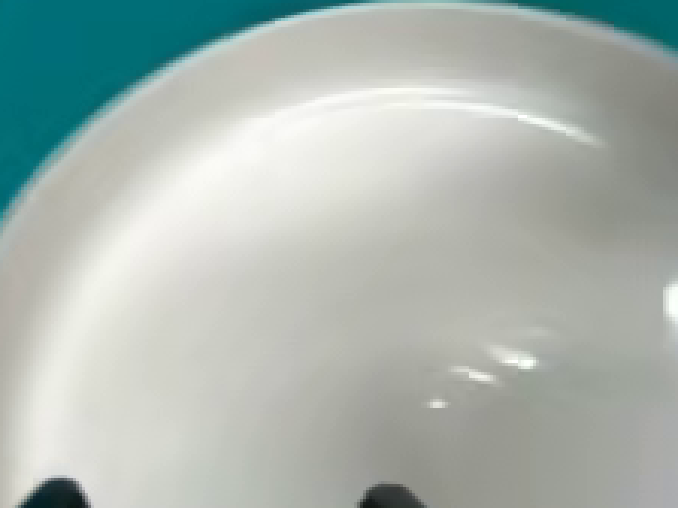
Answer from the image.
point (549,1) distance from lens: 18.8 cm
point (585,155) z-depth: 18.1 cm
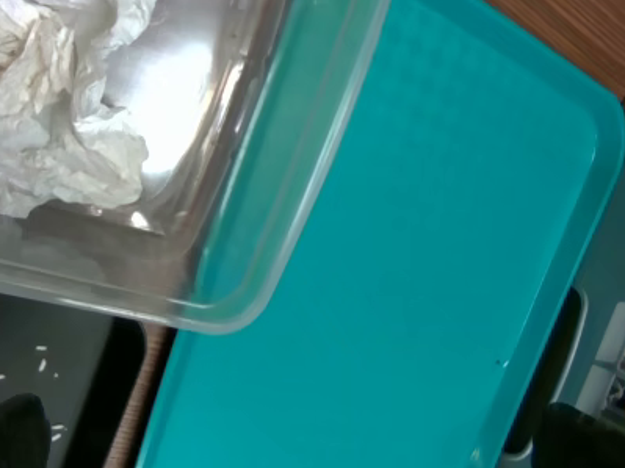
point (22,412) distance from lens: 8.5 cm
point (390,367) z-depth: 37.0 cm
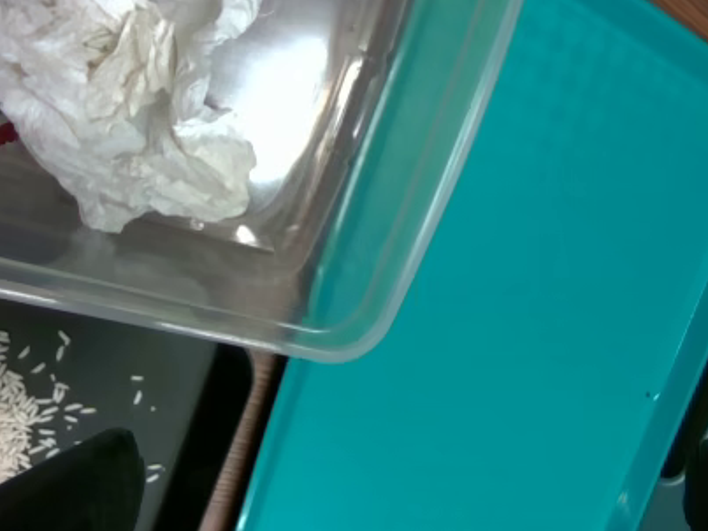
point (350,403) distance from lens: 31.6 cm
point (452,155) z-depth: 18.5 cm
